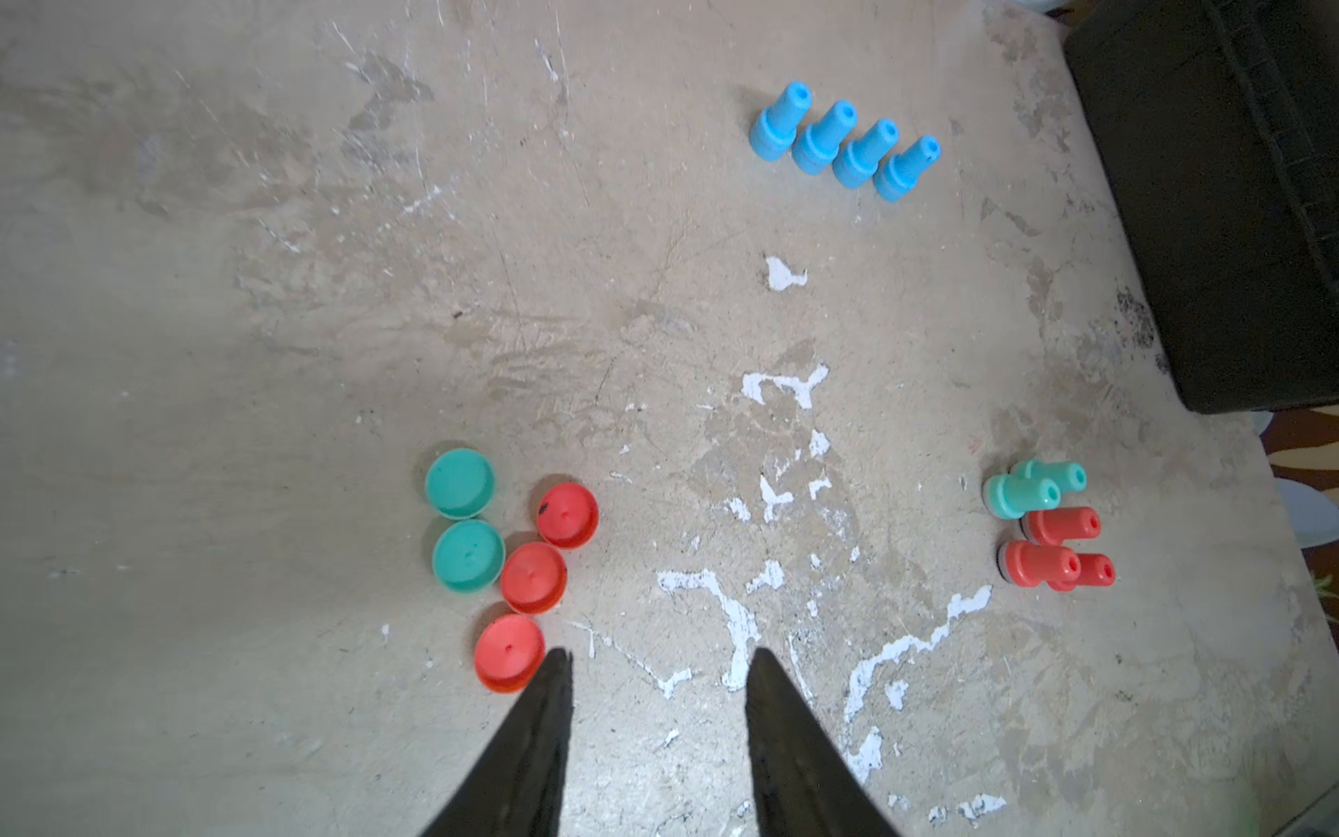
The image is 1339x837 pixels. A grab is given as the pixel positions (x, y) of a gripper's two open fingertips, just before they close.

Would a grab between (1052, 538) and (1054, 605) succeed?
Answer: No

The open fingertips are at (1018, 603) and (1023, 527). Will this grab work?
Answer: Yes

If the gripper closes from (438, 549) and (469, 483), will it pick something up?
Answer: No

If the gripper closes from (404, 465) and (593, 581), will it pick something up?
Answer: Yes

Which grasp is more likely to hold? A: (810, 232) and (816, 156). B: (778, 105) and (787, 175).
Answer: B

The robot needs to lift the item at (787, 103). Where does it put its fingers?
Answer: [[763, 90], [763, 177]]

